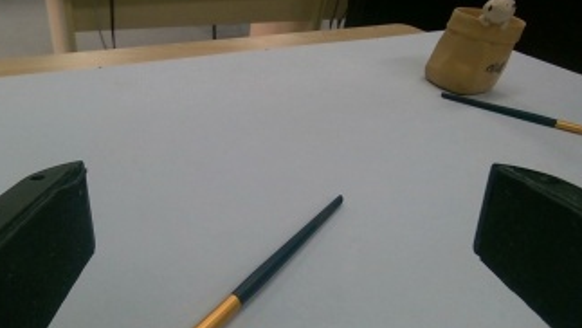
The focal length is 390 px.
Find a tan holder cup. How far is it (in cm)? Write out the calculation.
Pixel: (467, 62)
Opposite edges: (443, 34), (504, 65)
Size in the image = √((504 - 443)² + (65 - 34)²) = 68 px
True size ≈ 7.2 cm
Distance = focal length × true size / size in the image = 390 × 7.2 / 68 = 41.3 cm
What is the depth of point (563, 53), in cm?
92.9
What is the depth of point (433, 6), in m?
1.258
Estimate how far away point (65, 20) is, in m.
1.420
